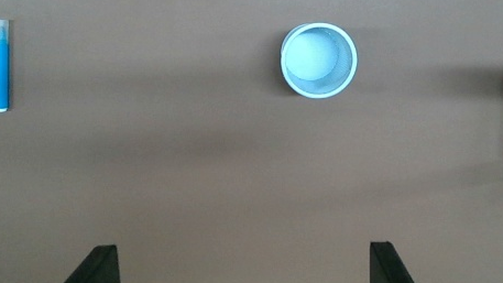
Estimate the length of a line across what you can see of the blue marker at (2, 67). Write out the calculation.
Physical span ~ 12.9 cm
Endpoints: (2, 20), (2, 111)
Span in the image = 111 - 20 = 91 px
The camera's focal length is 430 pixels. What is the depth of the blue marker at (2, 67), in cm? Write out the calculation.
Distance from the camera = focal length * physical span / span in the image = 430 * 12.9 / 91 = 61.0 cm
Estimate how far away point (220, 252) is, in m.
0.658
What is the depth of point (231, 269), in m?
0.663
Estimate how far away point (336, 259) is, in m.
0.658
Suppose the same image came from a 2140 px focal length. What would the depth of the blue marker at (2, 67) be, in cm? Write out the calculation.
Distance from the camera = focal length * physical span / span in the image = 2140 * 12.9 / 91 = 303.4 cm
